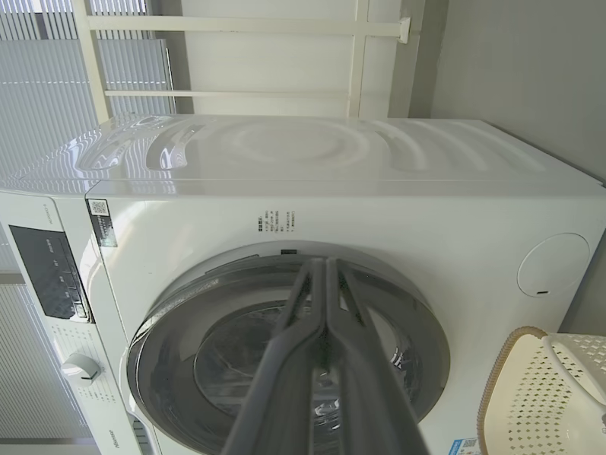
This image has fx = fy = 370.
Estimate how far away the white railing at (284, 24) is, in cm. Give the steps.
Real span ≈ 86.7 cm
Endpoints: (77, 29), (409, 22)
Span in pixels = √((409 − 77)² + (29 − 22)²) = 332 px
Depth = focal length × real span ÷ span in pixels = 370 × 86.7 ÷ 332 = 96.6 cm
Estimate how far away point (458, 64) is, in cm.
94.5
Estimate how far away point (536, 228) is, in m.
0.441
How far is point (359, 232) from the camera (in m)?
0.427
